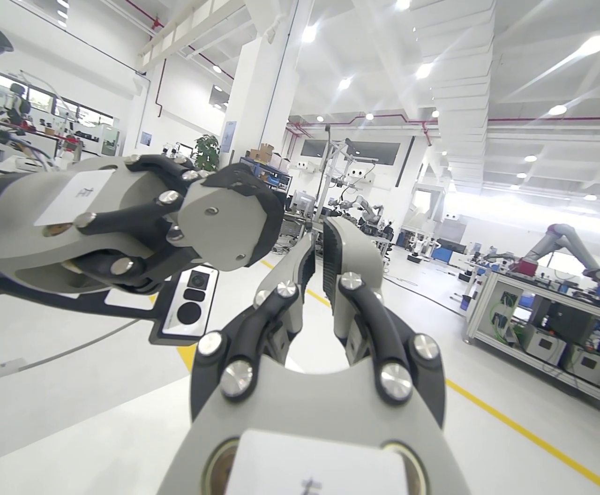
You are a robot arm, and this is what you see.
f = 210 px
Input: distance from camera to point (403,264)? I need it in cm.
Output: It's 607.4 centimeters away.
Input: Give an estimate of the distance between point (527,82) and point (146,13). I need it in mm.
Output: About 9555 millimeters.
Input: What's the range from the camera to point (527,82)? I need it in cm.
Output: Around 410.3 centimeters.
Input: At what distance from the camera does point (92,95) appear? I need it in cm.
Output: Close to 559.6 centimeters.
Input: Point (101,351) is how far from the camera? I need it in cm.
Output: The depth is 105.4 centimeters.
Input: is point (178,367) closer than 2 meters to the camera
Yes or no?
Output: Yes
